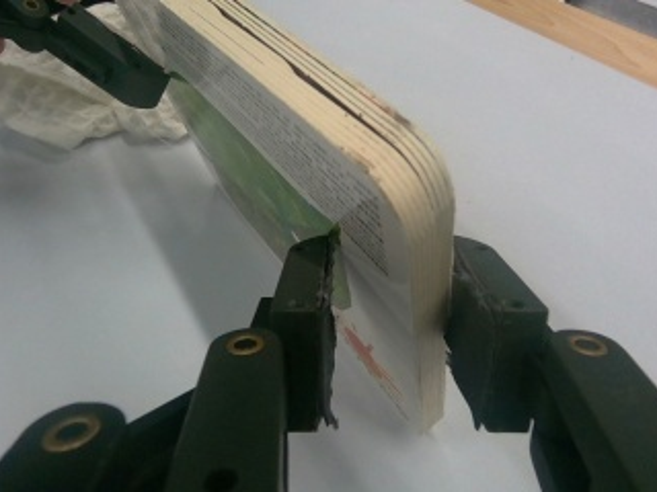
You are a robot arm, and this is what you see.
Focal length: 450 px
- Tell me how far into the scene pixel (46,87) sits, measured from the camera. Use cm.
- 28.4 cm
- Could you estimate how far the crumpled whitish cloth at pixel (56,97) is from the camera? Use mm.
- 289 mm
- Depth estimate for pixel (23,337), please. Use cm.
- 21.1 cm
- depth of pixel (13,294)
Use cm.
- 22.8 cm
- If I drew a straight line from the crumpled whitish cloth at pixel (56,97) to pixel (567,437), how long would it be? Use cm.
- 32.9 cm
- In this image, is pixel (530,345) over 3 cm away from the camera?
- Yes
